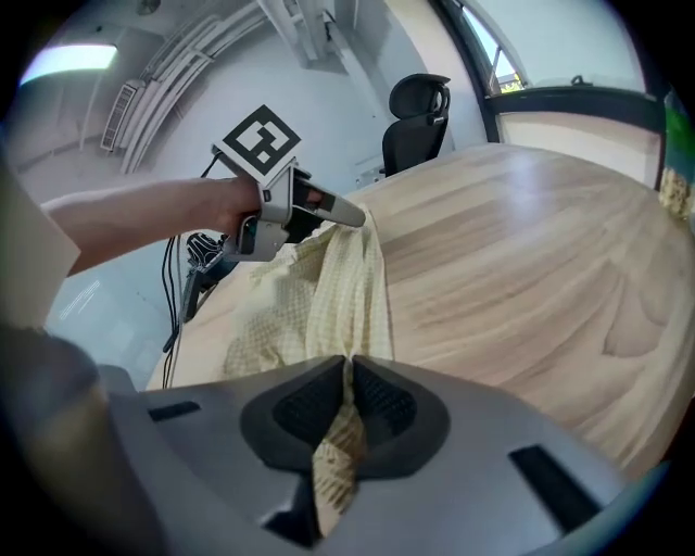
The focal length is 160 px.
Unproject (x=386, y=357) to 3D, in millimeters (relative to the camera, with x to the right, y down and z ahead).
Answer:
(28, 59, 107)

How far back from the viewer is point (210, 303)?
0.435m

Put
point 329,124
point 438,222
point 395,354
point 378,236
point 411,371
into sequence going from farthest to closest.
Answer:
point 329,124
point 378,236
point 438,222
point 395,354
point 411,371

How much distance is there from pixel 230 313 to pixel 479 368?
14.92 inches

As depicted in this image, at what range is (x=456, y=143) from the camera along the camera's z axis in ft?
2.174

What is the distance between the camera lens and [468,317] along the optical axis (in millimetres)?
93

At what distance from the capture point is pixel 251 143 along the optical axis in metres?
0.102

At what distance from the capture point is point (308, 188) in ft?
0.534

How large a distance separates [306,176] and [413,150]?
638 millimetres

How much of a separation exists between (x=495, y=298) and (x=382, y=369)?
92mm

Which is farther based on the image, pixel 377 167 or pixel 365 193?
pixel 377 167

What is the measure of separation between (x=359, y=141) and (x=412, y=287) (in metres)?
1.948

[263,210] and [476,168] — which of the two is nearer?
[263,210]

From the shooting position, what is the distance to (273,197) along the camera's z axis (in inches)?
5.28

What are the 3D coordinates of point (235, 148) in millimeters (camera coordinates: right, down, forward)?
(-90, -103, 97)

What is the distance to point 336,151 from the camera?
60.03 inches

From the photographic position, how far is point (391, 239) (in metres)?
0.205

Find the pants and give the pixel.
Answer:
[326,292]
